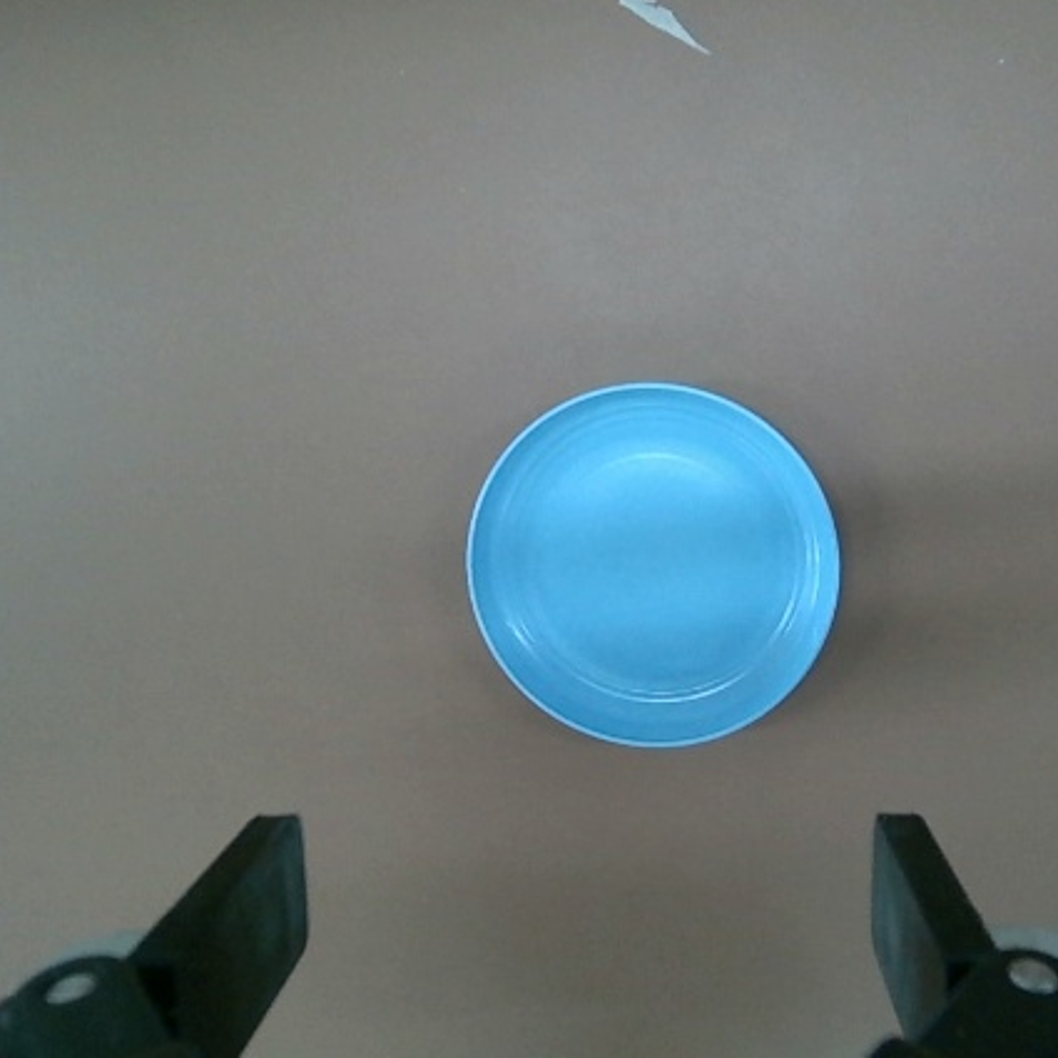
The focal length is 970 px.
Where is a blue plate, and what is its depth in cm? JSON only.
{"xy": [653, 541], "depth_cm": 52.7}
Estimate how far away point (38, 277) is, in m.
0.54
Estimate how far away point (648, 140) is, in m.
0.51
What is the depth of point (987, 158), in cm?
49.4
